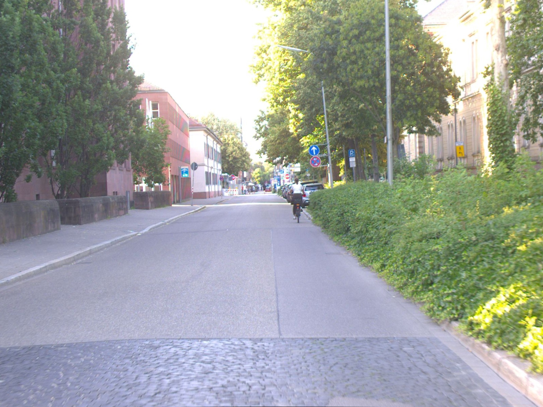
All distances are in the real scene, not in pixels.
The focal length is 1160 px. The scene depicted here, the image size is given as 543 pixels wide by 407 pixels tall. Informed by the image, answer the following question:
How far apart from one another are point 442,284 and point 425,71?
3103cm

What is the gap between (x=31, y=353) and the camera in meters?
11.8

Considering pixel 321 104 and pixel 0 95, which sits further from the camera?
pixel 321 104

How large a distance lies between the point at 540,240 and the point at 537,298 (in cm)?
203

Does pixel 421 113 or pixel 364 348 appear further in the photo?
pixel 421 113

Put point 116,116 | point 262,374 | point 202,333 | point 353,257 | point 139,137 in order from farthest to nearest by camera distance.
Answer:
point 139,137 → point 116,116 → point 353,257 → point 202,333 → point 262,374

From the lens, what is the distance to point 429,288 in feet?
46.2

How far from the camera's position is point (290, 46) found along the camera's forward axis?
261ft

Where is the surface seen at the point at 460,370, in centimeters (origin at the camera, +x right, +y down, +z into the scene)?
(163, 144, 1008)

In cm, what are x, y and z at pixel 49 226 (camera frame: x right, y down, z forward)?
(-699, 72, 3662)

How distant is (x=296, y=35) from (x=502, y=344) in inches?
2787

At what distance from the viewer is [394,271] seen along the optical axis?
18.4 meters

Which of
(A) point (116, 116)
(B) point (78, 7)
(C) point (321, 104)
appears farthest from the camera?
(C) point (321, 104)

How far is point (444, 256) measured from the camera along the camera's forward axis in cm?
1446

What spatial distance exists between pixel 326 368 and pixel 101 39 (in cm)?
3953

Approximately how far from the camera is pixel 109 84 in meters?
52.1

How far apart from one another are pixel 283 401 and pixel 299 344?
10.1 ft

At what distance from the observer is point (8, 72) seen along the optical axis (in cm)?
2800

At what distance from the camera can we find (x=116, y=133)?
1988 inches

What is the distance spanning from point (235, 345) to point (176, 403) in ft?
9.92

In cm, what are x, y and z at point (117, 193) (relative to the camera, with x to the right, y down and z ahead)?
(-791, -52, 5961)

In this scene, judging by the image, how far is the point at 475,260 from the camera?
43.3 feet

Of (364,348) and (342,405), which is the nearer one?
(342,405)
